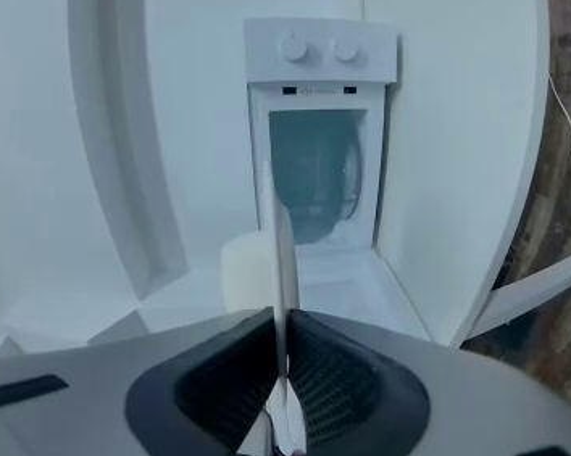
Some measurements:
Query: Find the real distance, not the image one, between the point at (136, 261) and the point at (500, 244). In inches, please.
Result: Estimated: 37.8 inches.
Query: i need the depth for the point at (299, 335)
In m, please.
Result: Maybe 0.103 metres.
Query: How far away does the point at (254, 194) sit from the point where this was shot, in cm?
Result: Maybe 79.4 centimetres.
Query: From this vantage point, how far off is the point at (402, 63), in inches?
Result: 12.7 inches.
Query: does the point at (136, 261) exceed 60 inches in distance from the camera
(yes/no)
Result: No
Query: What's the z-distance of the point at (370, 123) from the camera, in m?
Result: It's roughly 0.394 metres from the lens.
